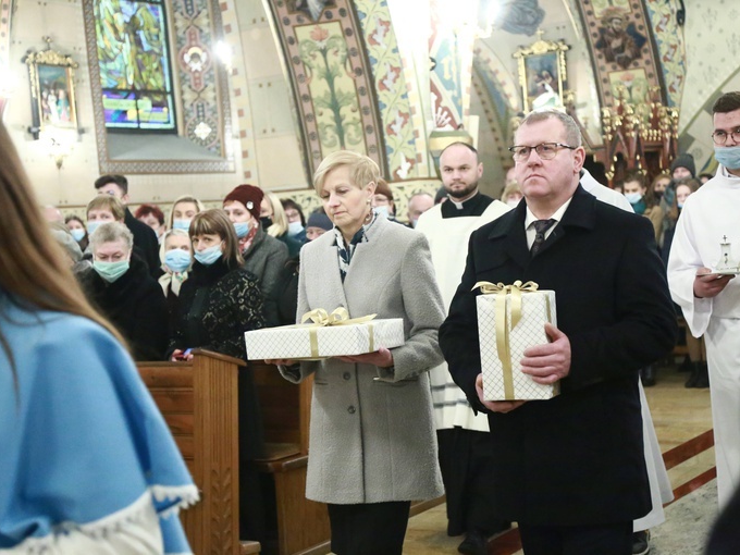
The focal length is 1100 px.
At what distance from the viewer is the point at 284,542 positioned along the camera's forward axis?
5.35 m

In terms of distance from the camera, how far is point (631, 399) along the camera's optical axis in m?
3.25

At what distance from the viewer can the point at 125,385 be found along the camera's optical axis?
174 centimetres

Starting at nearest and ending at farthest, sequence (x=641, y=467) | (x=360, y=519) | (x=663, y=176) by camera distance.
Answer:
(x=641, y=467)
(x=360, y=519)
(x=663, y=176)

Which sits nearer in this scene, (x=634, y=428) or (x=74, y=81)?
(x=634, y=428)

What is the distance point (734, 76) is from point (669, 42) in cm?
116

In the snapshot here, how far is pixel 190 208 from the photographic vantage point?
8428 mm

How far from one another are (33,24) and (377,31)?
6226mm

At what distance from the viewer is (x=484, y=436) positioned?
5443 mm

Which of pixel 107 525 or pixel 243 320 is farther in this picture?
pixel 243 320

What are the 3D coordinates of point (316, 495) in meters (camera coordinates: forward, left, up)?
(3.85, 0.19, -0.76)

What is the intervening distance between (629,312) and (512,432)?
1.61 ft

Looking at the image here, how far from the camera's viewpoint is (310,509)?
554 centimetres

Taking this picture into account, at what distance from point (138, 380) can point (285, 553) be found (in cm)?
376

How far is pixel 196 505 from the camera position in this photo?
16.0ft

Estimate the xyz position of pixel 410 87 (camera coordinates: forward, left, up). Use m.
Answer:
(11.33, -0.42, 1.96)

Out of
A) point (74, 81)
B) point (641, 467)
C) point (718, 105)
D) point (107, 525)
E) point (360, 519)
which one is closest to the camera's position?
point (107, 525)

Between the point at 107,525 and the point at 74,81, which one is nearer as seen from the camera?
the point at 107,525

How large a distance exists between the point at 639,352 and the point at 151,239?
563 cm

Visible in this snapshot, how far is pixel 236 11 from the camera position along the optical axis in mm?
13820

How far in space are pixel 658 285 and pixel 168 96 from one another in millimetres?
15195

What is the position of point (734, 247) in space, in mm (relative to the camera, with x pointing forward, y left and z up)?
(4817, -1597, 131)

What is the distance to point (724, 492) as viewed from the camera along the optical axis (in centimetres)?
474
